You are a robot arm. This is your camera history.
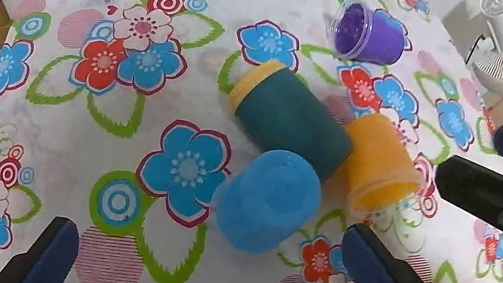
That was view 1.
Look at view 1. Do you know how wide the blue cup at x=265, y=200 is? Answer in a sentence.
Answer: The blue cup at x=265, y=200 has a width of 5.3cm.
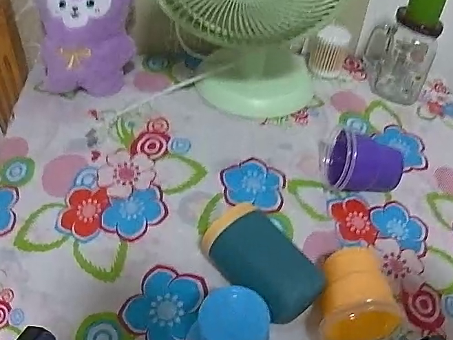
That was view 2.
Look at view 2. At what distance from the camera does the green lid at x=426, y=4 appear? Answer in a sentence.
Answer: From the look of it, the green lid at x=426, y=4 is 49.1cm from the camera.
